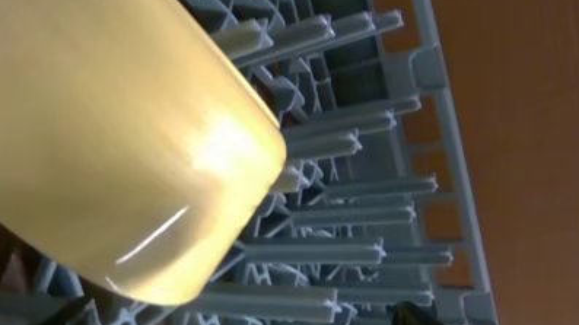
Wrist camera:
**Question:** What's the difference between how far the spot at pixel x=330, y=258 is and how far the spot at pixel x=86, y=38 is from the camera?
**Answer:** around 6.7 in

**Question:** The spot at pixel x=403, y=161 and the spot at pixel x=500, y=232: which is further from the camera?
**Answer:** the spot at pixel x=500, y=232

**Question:** Distance of the spot at pixel x=385, y=70 from the lens?
**Answer:** around 14.2 in

**Question:** 21 in: is the spot at pixel x=216, y=311 farther than that from the camera? Return a boolean.
**Answer:** false

